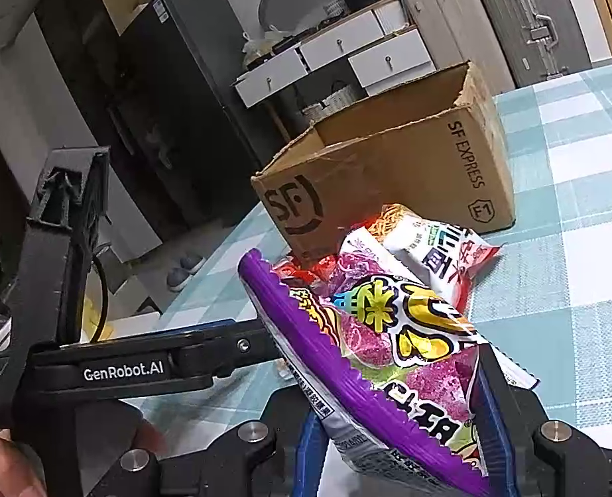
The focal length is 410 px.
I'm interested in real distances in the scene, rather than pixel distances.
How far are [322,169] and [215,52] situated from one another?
90.96 inches

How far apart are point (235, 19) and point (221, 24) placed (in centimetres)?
14.9

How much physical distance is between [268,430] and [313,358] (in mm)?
20

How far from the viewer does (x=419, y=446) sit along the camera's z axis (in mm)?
81

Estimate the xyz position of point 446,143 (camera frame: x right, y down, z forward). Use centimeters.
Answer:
(9.3, -7.2, 25.7)

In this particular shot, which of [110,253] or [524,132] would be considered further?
[110,253]

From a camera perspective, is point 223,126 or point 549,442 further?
point 223,126

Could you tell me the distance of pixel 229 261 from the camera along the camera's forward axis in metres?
0.569

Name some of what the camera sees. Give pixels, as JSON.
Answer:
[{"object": "purple snack bag", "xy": [382, 387]}]

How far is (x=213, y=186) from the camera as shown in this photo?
8.891 ft

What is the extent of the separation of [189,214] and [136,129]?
30.12 inches

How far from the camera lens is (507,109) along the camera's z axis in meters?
0.488

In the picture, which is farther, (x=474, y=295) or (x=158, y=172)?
(x=158, y=172)

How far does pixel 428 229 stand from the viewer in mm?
226

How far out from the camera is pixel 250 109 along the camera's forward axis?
7.857ft

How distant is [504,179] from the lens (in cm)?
27.1

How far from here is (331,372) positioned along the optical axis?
90 millimetres

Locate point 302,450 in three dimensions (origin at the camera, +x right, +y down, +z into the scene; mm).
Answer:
(-3, 42, 77)
